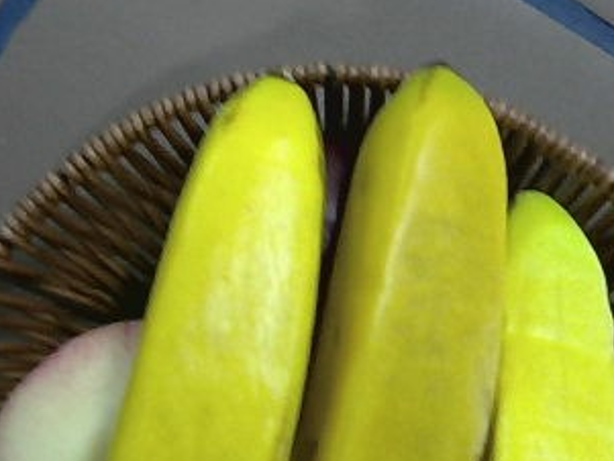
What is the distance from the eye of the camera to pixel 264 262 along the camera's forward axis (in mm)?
211

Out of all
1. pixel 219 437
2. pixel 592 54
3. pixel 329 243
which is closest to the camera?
pixel 219 437

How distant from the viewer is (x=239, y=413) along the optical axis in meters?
0.202

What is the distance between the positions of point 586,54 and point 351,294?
0.147m

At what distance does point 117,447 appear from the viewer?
7.97 inches

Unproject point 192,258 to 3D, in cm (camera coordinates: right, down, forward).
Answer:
(-2.5, 0.6, 21.0)

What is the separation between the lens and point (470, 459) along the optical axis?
211mm

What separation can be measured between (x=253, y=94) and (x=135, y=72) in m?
0.095

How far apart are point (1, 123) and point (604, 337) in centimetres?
20.1

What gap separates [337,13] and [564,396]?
0.154m

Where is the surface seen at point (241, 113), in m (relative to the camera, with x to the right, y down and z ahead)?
(-0.016, -0.028, 0.226)

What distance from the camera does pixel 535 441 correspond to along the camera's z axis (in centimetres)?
21.2

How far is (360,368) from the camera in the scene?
0.689 ft

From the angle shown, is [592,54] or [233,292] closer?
[233,292]

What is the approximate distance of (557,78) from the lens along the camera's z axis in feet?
1.021

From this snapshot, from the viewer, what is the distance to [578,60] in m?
0.311

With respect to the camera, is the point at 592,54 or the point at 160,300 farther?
the point at 592,54

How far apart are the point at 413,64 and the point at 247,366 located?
14.5cm

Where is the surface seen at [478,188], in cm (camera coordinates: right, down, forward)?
(4.1, -1.0, 22.6)

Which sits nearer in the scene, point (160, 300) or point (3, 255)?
point (160, 300)

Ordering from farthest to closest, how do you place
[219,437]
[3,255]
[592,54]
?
[592,54] > [3,255] > [219,437]

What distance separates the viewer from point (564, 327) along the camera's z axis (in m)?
0.225
